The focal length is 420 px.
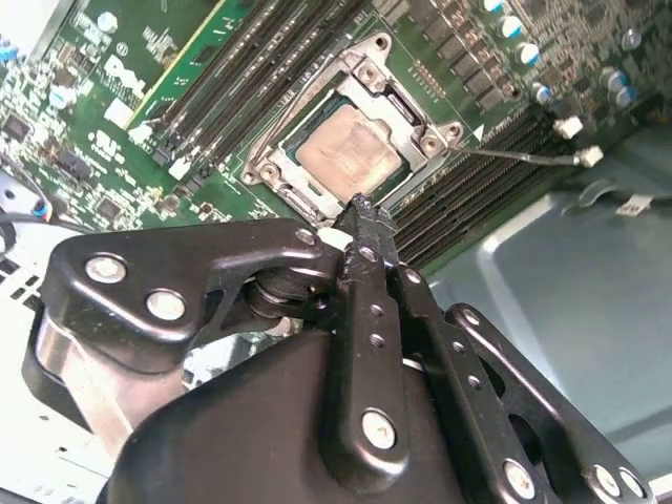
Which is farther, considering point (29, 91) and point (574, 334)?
point (29, 91)

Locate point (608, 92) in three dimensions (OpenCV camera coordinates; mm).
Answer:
(131, -75, 197)

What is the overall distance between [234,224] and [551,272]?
0.160 metres

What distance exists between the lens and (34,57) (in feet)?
0.625

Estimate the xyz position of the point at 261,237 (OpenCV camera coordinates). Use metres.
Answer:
(-0.018, -0.003, 0.103)

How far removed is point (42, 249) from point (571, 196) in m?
0.323

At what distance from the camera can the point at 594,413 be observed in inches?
5.61

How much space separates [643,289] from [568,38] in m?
0.115

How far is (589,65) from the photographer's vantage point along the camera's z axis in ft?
0.627

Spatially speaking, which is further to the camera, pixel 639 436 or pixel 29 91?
pixel 29 91

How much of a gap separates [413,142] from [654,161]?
0.359ft

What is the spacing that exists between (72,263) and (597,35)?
0.728 ft

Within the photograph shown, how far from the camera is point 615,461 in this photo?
85mm

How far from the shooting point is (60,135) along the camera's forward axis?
215mm

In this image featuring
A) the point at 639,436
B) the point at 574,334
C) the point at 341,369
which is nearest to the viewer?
the point at 341,369

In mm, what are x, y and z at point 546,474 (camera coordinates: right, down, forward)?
(44, 47, 86)

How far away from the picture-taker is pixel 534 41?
18.6 centimetres

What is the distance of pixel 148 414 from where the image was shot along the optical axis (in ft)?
0.204

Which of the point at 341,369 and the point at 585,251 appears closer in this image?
the point at 341,369

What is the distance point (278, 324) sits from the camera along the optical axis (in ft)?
0.374

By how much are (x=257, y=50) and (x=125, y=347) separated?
163 millimetres

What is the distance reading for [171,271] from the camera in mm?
77

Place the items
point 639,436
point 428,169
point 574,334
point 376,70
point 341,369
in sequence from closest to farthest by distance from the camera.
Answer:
point 341,369 → point 639,436 → point 574,334 → point 376,70 → point 428,169
